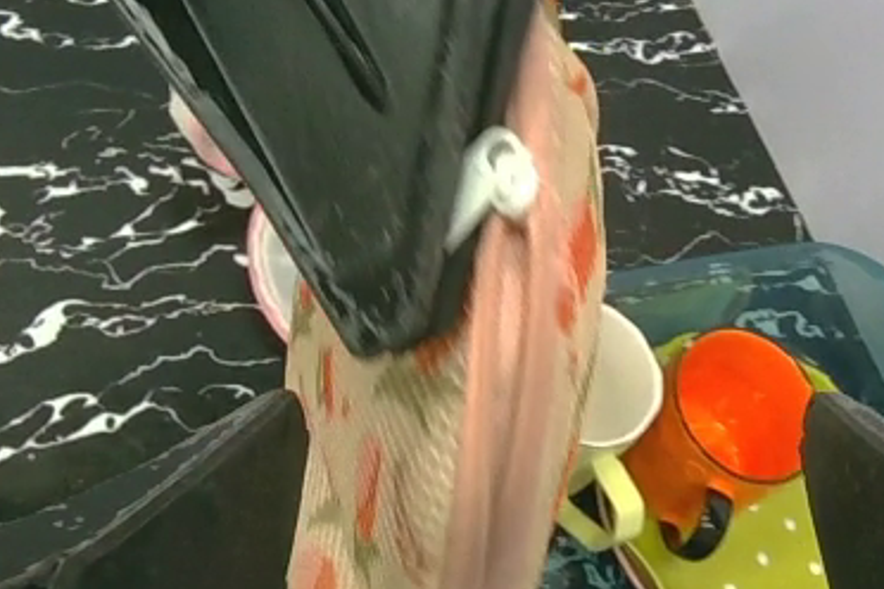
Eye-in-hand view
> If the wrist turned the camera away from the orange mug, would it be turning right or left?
Left.
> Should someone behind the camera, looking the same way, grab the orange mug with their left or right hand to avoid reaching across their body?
Right.
